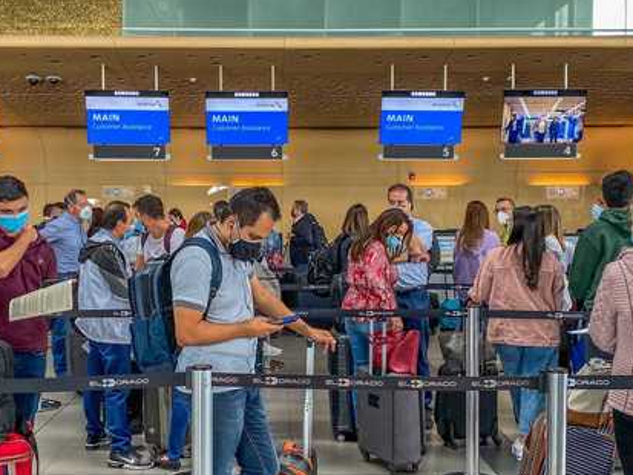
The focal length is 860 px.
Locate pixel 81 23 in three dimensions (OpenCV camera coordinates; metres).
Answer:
(-3.26, -2.97, 11.92)

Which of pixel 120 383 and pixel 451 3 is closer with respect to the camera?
pixel 120 383

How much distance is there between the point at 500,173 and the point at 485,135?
0.80 m

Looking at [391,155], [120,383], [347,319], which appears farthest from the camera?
[391,155]

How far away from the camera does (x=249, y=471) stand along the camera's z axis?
11.8 feet

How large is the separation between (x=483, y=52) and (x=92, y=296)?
6176mm

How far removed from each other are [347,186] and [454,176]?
2059 mm

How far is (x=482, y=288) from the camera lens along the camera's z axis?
18.8 feet

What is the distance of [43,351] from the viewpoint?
4.60 metres

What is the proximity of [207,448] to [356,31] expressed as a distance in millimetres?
8777

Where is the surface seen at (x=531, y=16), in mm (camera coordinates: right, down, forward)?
(2724, -2817, 11142)

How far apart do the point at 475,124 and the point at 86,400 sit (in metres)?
11.8

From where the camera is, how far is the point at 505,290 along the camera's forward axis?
5.63 metres

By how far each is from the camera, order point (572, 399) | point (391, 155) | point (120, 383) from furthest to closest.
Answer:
point (391, 155) > point (572, 399) > point (120, 383)

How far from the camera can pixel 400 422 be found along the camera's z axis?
566cm

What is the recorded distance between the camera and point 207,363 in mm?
3450

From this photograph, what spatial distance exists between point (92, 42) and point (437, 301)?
547cm

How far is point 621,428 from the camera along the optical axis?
350 cm

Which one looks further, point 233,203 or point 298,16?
point 298,16

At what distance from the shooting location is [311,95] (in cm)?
1328

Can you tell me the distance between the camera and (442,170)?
16.6 metres

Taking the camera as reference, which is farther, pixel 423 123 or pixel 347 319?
pixel 423 123

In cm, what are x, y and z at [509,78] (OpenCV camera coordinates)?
(269, -221, 1220)
